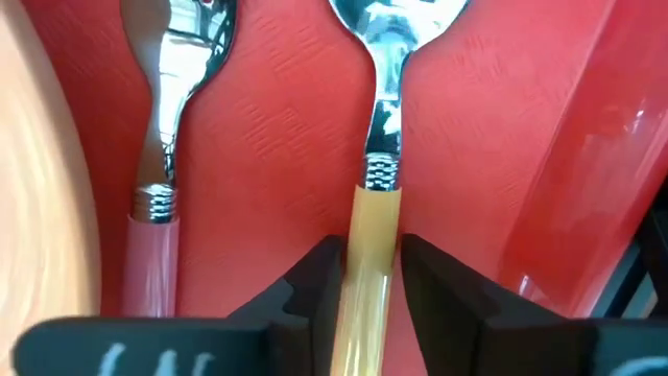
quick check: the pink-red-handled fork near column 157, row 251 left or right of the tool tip Left.
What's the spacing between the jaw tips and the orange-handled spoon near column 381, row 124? Approximately 1.6 in.
